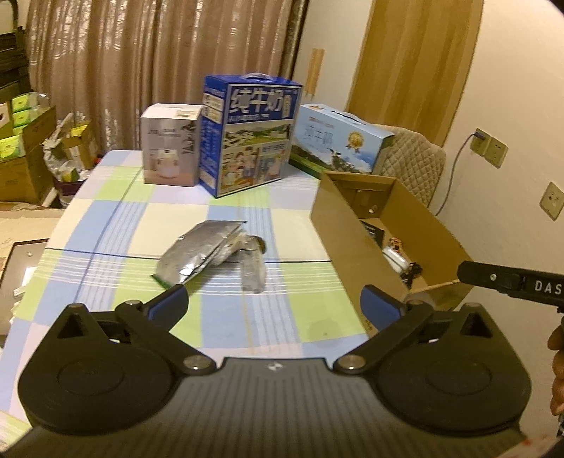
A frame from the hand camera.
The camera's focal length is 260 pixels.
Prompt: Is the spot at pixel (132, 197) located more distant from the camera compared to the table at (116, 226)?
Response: yes

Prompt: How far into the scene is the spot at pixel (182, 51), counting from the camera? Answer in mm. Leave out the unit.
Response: 1256

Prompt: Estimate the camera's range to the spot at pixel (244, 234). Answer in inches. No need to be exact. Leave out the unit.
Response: 19

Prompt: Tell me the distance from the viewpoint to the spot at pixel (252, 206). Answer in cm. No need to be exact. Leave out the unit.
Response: 64

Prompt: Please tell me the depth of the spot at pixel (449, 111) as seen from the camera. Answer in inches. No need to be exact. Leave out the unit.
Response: 33

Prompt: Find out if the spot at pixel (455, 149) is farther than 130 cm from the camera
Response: no

